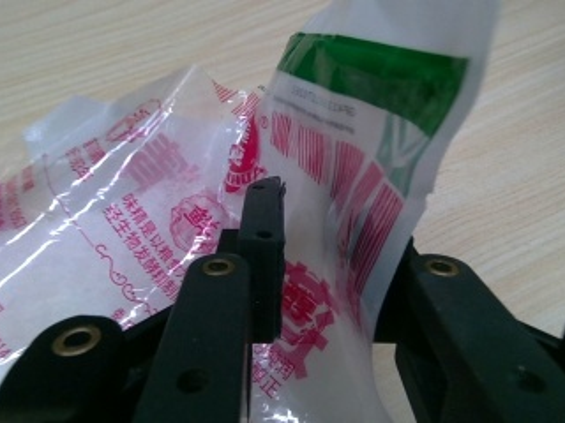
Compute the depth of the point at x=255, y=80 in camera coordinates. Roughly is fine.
about 18 cm
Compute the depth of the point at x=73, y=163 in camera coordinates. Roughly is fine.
about 15 cm
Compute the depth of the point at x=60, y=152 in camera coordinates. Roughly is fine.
about 16 cm
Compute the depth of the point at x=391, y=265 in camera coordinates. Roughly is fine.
about 7 cm
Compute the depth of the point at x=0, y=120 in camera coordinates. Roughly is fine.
about 17 cm
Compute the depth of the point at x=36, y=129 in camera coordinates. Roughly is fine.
about 17 cm
